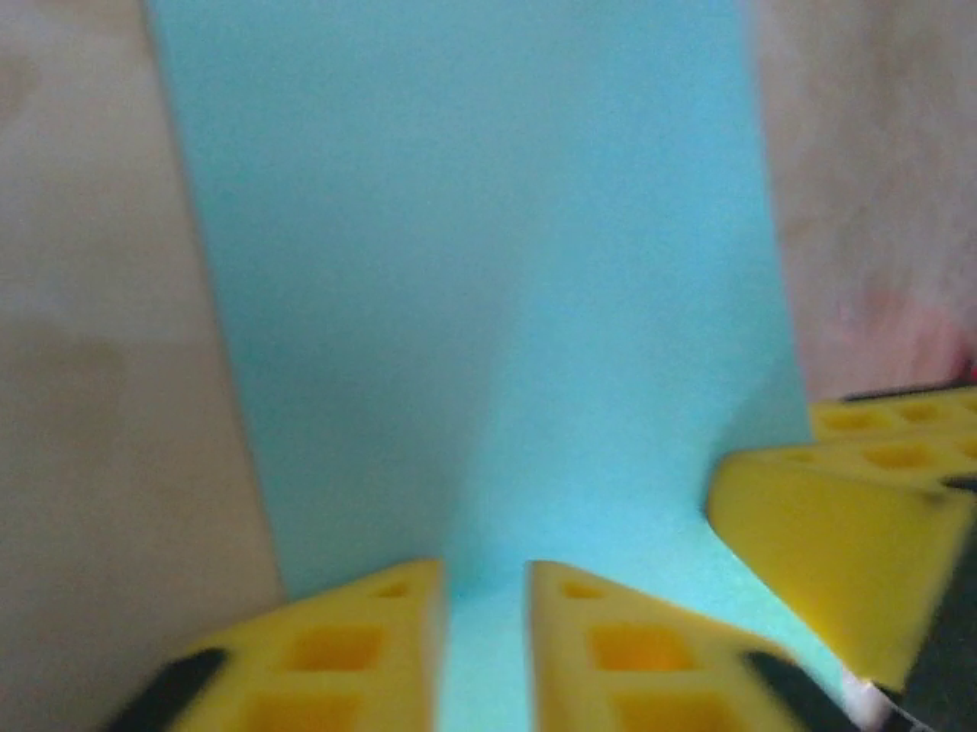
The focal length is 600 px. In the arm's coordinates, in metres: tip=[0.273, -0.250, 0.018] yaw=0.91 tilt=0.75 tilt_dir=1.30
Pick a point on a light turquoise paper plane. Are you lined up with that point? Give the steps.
Light turquoise paper plane: at (483, 214)
Where the gripper would land if lowered vertically: (461, 575)
Gap right in the picture ≈ 0.004 m
Gap up in the picture ≈ 0.057 m
Picture right, in the arm's axes = (cos(yaw), sin(yaw)) = (cos(0.91), sin(0.91)) = (0.614, 0.790)
Picture up, in the arm's axes = (-sin(yaw), cos(yaw)) = (-0.790, 0.614)
Move = gap right × picture right + gap up × picture up = 0.004 × (0.614, 0.790) + 0.057 × (-0.790, 0.614) = (-0.043, 0.038) m
Target = tip + move = (0.273, -0.250) + (-0.043, 0.038) = (0.230, -0.212) m
Distance to move = √((-0.043)² + 0.038²) = 0.057 m
Lined up (within 0.02 m)? 0.057 ≥ 0.02, so no
